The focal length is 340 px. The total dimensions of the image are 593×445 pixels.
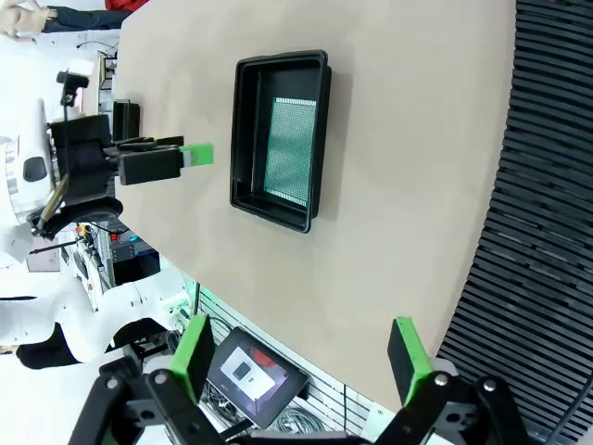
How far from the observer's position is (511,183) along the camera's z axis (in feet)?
0.680

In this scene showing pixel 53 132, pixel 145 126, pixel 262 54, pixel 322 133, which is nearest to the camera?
pixel 53 132

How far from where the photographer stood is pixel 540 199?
193mm

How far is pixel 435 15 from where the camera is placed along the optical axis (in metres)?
0.231

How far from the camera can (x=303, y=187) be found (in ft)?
1.249

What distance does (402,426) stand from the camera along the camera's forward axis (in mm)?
74

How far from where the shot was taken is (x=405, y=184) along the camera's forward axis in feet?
0.964

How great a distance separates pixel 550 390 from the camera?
19.5cm

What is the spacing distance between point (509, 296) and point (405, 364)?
0.554 ft

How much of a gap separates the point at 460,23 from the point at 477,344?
277 millimetres

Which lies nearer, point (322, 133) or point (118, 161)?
point (118, 161)

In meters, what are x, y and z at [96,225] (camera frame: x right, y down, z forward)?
(-1.151, -0.036, 1.688)

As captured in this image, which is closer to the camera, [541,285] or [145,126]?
[541,285]

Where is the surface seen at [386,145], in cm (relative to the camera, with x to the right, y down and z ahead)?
(8.7, -8.2, 29.8)

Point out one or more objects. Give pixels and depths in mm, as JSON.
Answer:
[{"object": "small screen", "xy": [247, 370], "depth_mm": 700}]

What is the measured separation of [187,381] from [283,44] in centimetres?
37.8

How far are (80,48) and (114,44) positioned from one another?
0.379m

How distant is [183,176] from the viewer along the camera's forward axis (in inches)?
22.46
